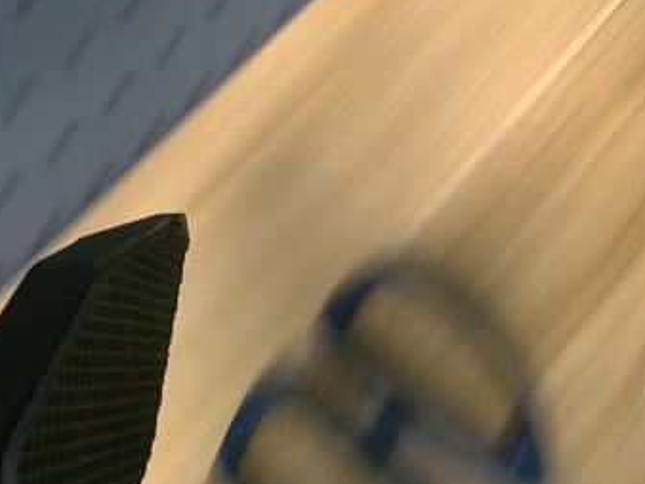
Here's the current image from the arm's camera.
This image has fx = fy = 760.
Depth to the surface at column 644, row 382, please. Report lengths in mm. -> About 203 millimetres.
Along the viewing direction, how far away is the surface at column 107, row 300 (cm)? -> 7.9 centimetres or so.
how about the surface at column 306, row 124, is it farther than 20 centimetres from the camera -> Yes.
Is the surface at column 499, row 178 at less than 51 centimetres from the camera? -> Yes.
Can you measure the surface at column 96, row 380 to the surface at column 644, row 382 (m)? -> My estimate is 0.170 metres.
